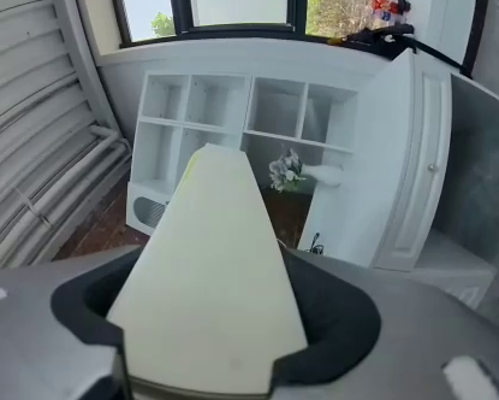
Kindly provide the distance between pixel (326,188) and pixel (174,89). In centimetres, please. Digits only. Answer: 110.8
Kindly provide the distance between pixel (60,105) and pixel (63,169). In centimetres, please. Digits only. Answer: 59.0
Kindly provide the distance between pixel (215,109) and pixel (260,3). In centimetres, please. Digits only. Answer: 78.1
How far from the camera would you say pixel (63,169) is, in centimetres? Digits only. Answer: 109.7
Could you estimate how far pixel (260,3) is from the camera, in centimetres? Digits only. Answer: 74.4
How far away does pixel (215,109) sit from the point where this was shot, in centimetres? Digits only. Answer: 97.2
